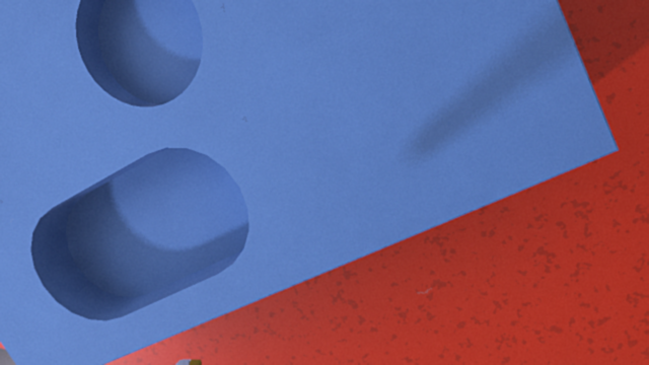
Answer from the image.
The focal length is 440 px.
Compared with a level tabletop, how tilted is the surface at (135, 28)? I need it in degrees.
0°

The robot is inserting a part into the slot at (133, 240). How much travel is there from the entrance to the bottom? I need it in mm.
15 millimetres

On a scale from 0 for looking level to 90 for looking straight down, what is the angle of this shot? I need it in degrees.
73°

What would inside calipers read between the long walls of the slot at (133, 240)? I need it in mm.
38 millimetres

